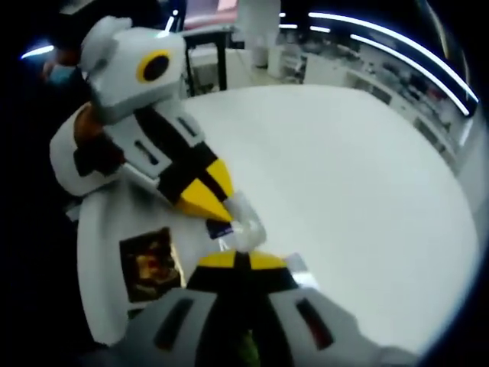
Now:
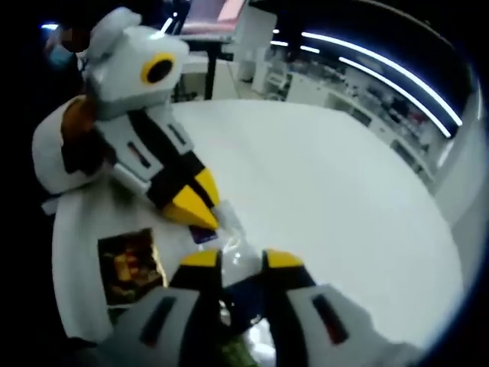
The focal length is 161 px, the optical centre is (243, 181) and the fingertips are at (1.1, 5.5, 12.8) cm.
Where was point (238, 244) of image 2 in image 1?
[255, 237]
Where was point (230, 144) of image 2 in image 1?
[244, 133]
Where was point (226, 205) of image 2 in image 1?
[241, 196]
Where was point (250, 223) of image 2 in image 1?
[267, 213]
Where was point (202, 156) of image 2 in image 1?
[214, 147]
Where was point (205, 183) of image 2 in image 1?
[218, 175]
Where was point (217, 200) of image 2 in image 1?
[230, 192]
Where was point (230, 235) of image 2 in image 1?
[246, 227]
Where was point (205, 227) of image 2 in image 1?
[220, 221]
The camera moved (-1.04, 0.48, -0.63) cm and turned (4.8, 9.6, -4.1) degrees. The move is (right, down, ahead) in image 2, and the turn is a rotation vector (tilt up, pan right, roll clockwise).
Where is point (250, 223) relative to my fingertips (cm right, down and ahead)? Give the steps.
Same point in image 1: (267, 213)
Lens distortion: too large to triangulate
Estimated depth ≈ 15.7 cm
Right of the camera = (x - centre x) · depth / focal length = (250 - 243) · 15.7 / 161 = 0.7 cm
Down from the camera = (y - centre y) · depth / focal length = (223 - 181) · 15.7 / 161 = 4.1 cm
Offset = (right, down, depth) - fingertips = (0.7, 4.1, 15.7) - (1.1, 5.5, 12.8) = (-0.4, -1.4, 2.9) cm
Is that point where the fingertips would close? no
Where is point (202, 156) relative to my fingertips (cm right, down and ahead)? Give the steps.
Same point in image 1: (214, 147)
Lens distortion: too large to triangulate
Estimated depth ≈ 21.7 cm
Right of the camera ≈ -5.8 cm
Down from the camera ≈ -3.6 cm
Offset = (right, down, depth) - fingertips = (-5.8, -3.6, 21.7) - (1.1, 5.5, 12.8) = (-6.9, -9.1, 8.9) cm
Is that point where the fingertips would close? no
